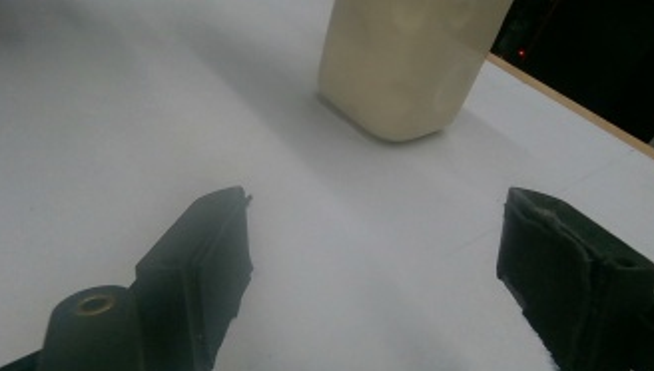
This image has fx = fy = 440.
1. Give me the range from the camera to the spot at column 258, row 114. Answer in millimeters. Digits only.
261
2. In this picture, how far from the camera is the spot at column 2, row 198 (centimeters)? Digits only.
16.8
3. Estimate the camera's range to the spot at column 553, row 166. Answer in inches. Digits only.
12.1
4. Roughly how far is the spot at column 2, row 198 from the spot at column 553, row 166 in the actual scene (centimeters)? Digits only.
31.8
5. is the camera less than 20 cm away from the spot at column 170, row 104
No
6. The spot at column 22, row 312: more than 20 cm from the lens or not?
No
